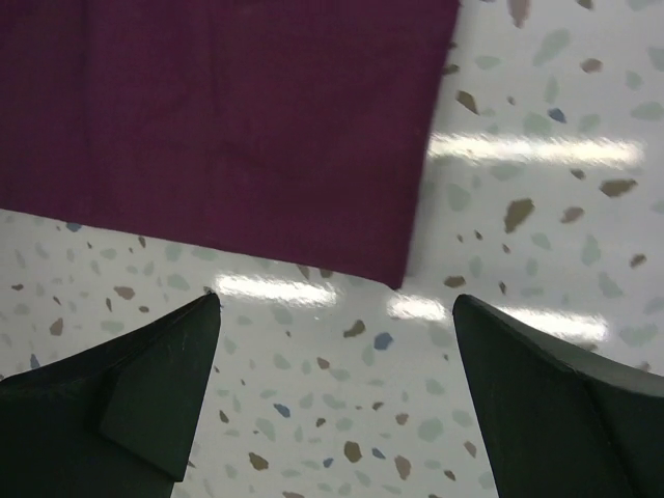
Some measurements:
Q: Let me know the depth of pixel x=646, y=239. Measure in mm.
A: around 245 mm
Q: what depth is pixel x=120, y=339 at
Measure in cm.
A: around 10 cm
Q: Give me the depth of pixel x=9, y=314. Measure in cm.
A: around 39 cm
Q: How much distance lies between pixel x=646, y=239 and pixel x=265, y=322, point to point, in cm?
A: around 26 cm
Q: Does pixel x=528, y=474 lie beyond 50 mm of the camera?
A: yes
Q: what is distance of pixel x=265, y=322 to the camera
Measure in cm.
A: around 32 cm
